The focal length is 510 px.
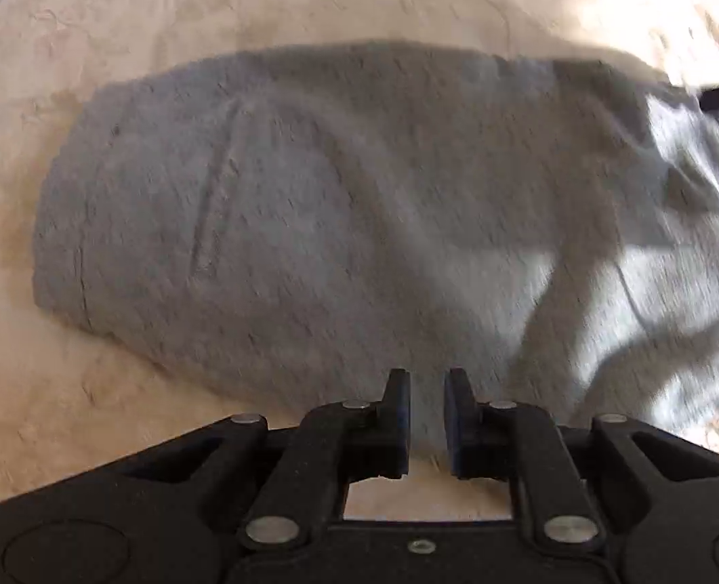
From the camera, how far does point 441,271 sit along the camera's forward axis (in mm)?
243

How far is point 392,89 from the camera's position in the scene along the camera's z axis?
0.272m

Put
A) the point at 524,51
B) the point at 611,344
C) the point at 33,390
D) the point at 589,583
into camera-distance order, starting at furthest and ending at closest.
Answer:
the point at 524,51 > the point at 33,390 > the point at 611,344 > the point at 589,583

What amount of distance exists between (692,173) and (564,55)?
121mm

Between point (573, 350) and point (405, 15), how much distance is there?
261 millimetres

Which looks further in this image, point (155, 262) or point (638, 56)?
point (638, 56)

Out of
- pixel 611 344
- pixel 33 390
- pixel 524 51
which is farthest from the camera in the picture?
pixel 524 51

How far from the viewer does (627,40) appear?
29.9 centimetres

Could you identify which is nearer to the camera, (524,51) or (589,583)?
(589,583)

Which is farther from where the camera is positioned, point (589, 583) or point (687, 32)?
point (687, 32)

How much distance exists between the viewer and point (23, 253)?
0.301 meters

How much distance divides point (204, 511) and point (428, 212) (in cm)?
20.3

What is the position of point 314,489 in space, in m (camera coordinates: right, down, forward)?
(-0.008, 0.030, 0.073)

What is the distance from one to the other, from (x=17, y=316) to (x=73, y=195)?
0.105m

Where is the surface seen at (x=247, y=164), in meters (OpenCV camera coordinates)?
(-0.060, -0.066, 0.252)

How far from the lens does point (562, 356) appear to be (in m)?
0.227

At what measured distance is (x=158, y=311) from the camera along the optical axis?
248 mm

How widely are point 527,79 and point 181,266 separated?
23.8cm

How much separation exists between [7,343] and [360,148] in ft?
0.872

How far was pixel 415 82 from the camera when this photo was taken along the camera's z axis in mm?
273

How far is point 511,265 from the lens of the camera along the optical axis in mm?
246

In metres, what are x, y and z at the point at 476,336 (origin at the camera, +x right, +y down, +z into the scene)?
(0.055, 0.021, 0.234)

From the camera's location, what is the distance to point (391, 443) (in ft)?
0.327
